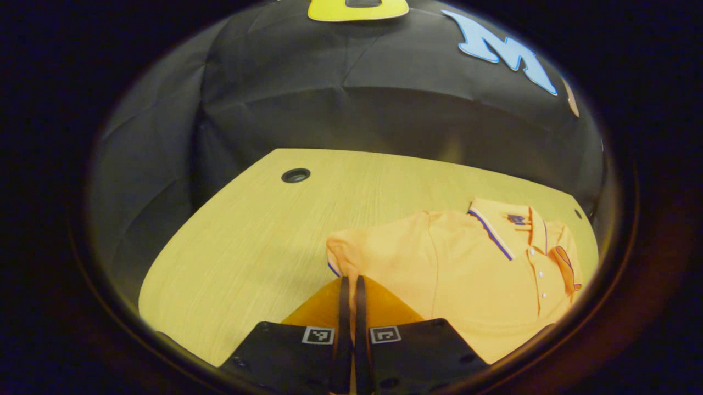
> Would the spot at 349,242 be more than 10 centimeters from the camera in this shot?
Yes
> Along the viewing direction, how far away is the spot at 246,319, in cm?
Its depth is about 10.5 centimeters.
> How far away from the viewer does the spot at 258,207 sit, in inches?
It's roughly 9.4 inches from the lens.
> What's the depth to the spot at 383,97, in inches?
About 12.9 inches.
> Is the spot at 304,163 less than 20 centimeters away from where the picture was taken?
No
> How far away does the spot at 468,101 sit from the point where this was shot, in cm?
Maybe 26.6 centimeters.
